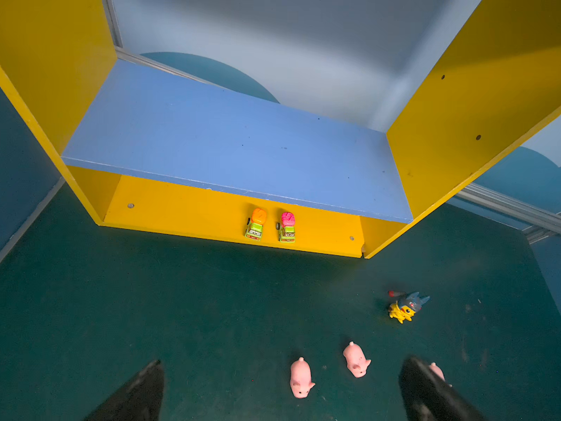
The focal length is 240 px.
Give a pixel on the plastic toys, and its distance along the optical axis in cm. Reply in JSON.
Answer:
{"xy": [287, 227], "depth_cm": 42.7}

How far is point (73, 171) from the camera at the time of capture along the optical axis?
11.65 inches

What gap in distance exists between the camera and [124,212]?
1.285 feet

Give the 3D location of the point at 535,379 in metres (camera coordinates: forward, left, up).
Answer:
(0.450, -0.521, -0.321)

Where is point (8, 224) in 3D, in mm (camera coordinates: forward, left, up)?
(359, 410, -19)

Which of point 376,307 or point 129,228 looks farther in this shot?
point 376,307

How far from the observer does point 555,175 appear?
598 mm

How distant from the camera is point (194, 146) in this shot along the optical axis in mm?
335

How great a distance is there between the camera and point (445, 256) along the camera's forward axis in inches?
21.69

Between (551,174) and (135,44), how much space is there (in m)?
1.003

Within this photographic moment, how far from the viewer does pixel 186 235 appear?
0.408 meters

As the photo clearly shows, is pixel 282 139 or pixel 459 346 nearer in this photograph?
pixel 282 139

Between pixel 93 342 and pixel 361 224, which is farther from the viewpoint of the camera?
pixel 361 224

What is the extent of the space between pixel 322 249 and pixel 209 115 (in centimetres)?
29.5

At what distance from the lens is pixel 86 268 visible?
34.5 centimetres

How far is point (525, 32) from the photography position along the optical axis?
0.266 m

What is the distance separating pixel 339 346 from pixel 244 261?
0.211 m

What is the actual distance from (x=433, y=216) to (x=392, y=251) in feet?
0.624
